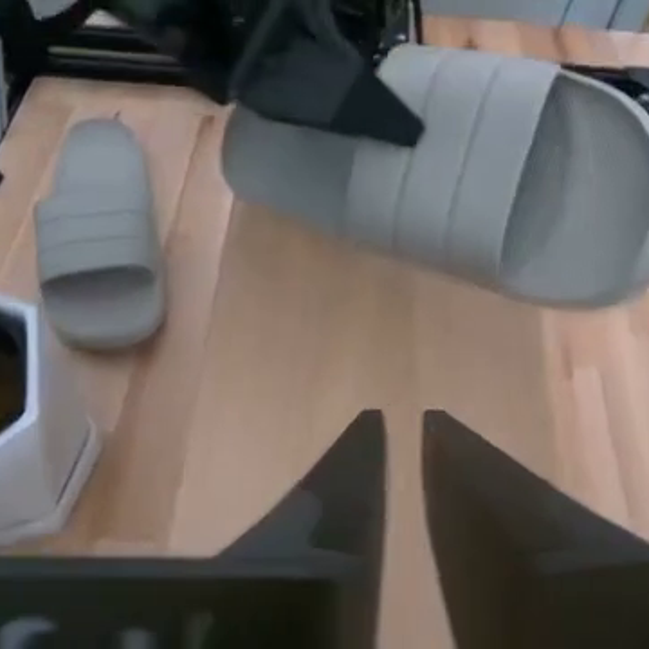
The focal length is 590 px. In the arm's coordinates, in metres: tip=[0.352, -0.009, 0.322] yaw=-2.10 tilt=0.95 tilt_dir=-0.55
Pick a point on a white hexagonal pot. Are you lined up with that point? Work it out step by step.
White hexagonal pot: at (0, 498)
Going straight down, the gripper lands at: (355, 633)
Error right in the image ≈ -0.209 m
Error up in the image ≈ 0.058 m
Image right, in the arm's axes = (cos(yaw), sin(yaw)) = (cos(-2.10), sin(-2.10)) = (-0.505, -0.863)
Image up, in the arm's axes = (-sin(yaw), cos(yaw)) = (0.863, -0.505)
Move = error right × image right + error up × image up = -0.209 × (-0.505, -0.863) + 0.058 × (0.863, -0.505) = (0.156, 0.151) m
Target = tip + move = (0.352, -0.009) + (0.156, 0.151) = (0.508, 0.142) m
Distance to move = √(0.156² + 0.151²) = 0.217 m
Lined up (within 0.02 m)? 0.217 ≥ 0.02, so no
